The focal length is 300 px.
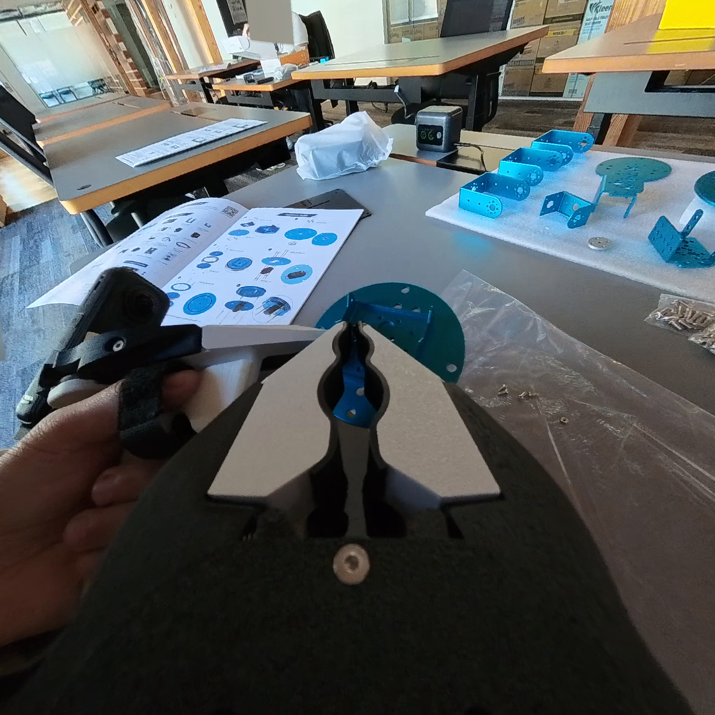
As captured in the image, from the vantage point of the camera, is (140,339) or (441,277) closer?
(140,339)

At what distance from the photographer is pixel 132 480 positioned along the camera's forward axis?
136mm

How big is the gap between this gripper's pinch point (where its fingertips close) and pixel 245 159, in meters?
1.068

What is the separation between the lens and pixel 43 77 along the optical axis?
187.43 inches

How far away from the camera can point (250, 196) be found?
56.9 centimetres

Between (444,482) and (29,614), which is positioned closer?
(444,482)

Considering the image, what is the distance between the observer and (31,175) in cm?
413.6

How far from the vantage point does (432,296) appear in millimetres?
153

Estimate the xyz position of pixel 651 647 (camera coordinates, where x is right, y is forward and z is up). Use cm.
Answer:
(12.9, 13.2, -12.7)

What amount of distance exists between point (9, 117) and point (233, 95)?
160.4 centimetres

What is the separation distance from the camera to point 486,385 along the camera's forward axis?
0.229 m

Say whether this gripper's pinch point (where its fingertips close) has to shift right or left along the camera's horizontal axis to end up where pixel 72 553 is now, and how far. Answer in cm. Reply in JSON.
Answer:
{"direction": "left", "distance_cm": 13.0}

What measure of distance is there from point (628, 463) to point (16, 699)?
0.826 ft

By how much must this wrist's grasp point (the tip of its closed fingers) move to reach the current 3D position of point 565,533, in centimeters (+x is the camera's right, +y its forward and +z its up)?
(4.1, -9.5, -4.9)

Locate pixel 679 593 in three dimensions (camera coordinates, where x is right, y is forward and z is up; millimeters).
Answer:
(152, 141, -111)

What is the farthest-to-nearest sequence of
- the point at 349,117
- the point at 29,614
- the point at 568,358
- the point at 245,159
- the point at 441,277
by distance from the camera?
the point at 245,159
the point at 349,117
the point at 441,277
the point at 568,358
the point at 29,614

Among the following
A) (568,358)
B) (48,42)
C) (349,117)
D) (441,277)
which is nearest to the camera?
(568,358)

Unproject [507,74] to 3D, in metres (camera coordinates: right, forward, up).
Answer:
(1.687, 3.385, 3.196)

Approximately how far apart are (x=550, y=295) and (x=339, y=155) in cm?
45.0

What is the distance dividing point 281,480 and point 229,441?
0.75 inches

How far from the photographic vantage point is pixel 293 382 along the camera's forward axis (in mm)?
96

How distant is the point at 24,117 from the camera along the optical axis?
82.80 inches

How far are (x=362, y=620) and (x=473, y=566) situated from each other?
20mm

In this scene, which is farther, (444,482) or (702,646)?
(702,646)

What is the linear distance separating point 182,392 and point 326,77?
2.181 m

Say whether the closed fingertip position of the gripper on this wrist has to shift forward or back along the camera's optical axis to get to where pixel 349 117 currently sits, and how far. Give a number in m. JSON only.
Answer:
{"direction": "forward", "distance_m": 0.396}

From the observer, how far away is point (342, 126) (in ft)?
1.782
